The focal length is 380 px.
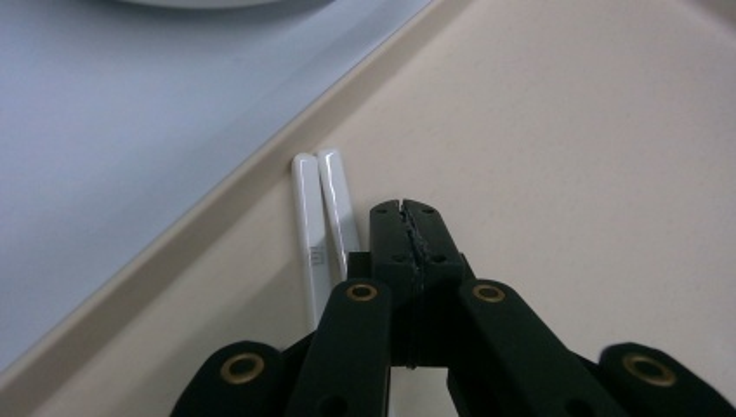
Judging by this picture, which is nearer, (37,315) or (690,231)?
(37,315)

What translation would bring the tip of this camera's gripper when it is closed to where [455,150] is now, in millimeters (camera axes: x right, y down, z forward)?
(21, -27, 20)

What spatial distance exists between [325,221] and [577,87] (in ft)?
0.389

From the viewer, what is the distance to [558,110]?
147 millimetres

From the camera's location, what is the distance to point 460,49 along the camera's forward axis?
5.89 inches

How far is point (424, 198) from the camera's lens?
4.85 inches

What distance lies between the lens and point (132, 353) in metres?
0.094

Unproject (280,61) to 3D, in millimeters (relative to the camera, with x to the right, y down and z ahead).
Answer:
(-31, -53, 137)

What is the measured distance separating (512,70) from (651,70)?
0.226ft

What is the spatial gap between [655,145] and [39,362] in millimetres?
208

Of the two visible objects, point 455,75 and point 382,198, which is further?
point 455,75

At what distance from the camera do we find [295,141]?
115mm

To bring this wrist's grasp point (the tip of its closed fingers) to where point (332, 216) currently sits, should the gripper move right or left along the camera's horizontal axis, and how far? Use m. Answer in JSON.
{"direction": "left", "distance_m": 0.021}

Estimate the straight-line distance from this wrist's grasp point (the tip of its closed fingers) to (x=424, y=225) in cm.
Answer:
2.5

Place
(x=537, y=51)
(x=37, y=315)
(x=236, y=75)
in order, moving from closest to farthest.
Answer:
(x=37, y=315), (x=236, y=75), (x=537, y=51)

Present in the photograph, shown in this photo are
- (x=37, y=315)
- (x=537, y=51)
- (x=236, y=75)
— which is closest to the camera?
(x=37, y=315)

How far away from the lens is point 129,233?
0.107 meters

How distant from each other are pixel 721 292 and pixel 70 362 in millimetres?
197

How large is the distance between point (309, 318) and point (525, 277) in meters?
0.068

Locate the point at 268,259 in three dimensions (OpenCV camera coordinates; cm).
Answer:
(-2.8, 1.5, 10.8)

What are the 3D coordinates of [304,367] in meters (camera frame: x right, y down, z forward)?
(-0.009, 0.022, 0.052)

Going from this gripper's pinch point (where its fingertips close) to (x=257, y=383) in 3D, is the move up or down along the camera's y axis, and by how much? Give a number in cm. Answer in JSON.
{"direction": "down", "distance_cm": 1.8}

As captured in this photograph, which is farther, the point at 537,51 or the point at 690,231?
the point at 537,51

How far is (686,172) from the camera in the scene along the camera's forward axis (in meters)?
0.146

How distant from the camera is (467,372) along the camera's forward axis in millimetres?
68

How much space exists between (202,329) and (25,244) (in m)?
0.054

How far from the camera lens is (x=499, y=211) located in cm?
12.6
